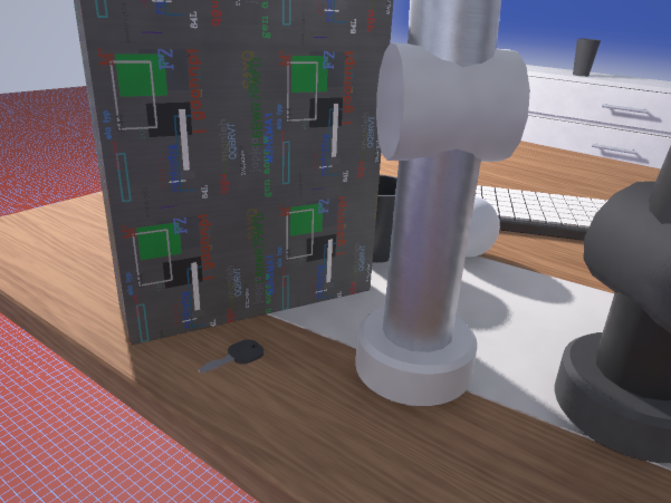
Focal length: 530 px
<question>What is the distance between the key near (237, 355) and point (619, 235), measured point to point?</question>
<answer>Approx. 27.6 cm.</answer>
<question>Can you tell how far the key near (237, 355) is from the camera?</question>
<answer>Approx. 40.7 cm.</answer>
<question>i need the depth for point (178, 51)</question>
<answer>Approx. 34.4 cm.</answer>
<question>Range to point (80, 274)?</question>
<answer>Approx. 51.3 cm.</answer>
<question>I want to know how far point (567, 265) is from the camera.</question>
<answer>Approx. 57.2 cm.</answer>
